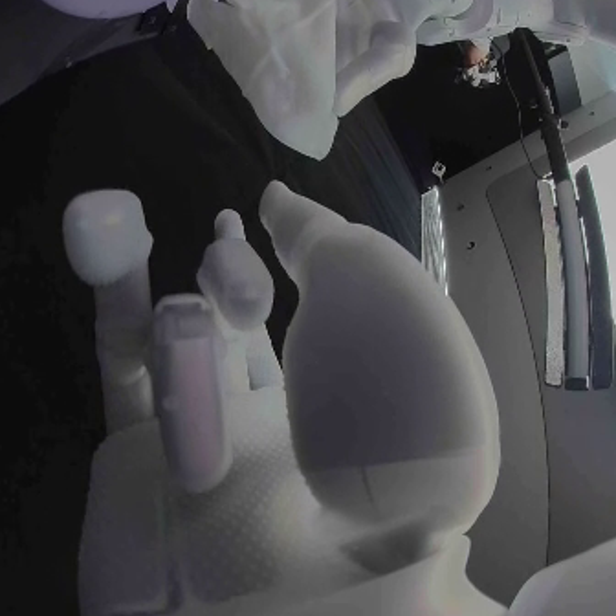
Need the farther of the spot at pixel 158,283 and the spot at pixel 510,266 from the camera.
the spot at pixel 510,266
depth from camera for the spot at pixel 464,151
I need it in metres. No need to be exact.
2.1 meters
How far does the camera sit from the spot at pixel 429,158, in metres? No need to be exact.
2.3 meters
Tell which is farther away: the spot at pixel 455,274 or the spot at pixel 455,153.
the spot at pixel 455,153
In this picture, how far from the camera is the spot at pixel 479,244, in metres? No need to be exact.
1.7 meters
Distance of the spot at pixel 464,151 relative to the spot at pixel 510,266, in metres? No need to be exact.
1.4 meters
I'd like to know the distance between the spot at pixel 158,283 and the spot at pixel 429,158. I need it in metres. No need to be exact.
2.7 meters
